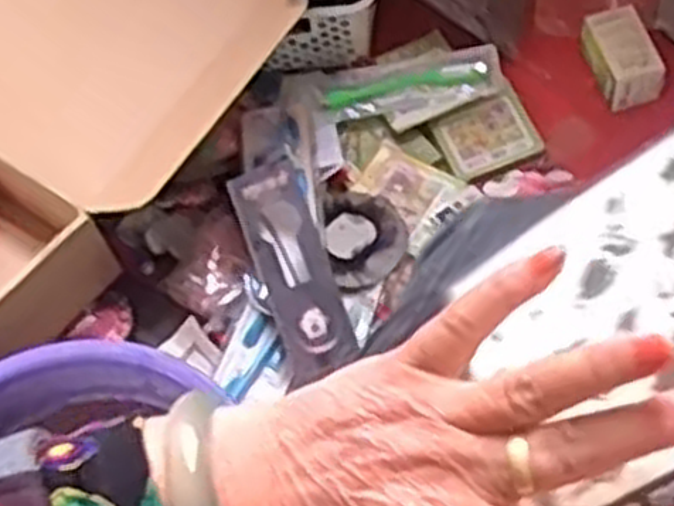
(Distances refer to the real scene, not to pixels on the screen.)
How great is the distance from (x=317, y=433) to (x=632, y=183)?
0.144 meters

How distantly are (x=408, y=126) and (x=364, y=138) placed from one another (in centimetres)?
4.4

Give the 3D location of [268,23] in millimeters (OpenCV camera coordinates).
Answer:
(-53, -187, 887)

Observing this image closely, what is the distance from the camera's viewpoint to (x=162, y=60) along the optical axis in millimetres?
1060

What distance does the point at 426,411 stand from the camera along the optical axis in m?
0.315

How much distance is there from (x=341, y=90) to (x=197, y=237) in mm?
196

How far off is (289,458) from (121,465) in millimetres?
50

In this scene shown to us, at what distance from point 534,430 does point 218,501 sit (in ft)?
0.318

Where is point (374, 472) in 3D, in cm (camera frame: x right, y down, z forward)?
(1.1, 6.5, 31.0)

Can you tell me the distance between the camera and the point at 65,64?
106.9 cm

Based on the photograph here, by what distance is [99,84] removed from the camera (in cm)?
106.3

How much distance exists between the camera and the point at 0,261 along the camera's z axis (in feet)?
3.301

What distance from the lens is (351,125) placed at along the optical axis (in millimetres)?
1004

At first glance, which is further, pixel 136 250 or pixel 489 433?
pixel 136 250

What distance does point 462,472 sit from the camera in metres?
0.302

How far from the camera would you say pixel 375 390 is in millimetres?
327

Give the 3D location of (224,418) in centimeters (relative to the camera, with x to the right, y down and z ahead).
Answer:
(-3.5, 5.3, 34.1)

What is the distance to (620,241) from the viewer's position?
0.360m

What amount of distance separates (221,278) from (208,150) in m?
0.129
